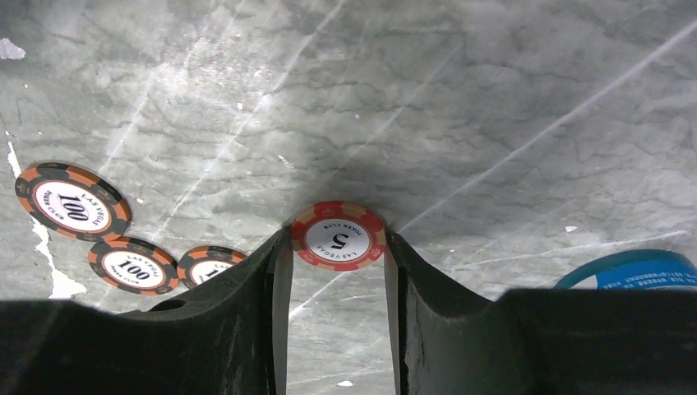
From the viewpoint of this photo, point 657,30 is 10 centimeters away.
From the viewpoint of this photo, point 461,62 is 10 centimeters away.
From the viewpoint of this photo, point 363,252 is 15 centimeters away.
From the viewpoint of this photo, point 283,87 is 11 centimeters away.
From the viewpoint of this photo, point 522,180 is 13 centimeters away.
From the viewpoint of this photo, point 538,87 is 11 centimeters away.
